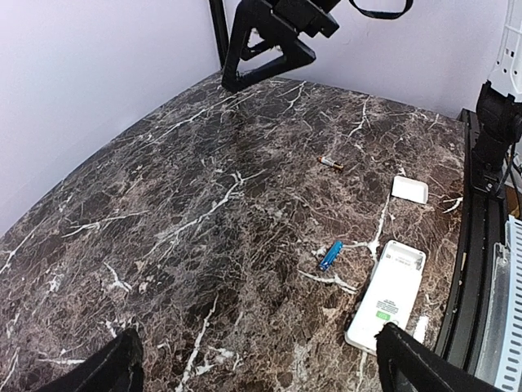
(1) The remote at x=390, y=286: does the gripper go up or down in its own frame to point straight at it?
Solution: down
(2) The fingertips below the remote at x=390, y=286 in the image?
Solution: Yes
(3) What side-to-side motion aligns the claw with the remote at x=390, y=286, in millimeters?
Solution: 142 right
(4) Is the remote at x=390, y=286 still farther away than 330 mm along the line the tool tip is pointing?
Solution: No
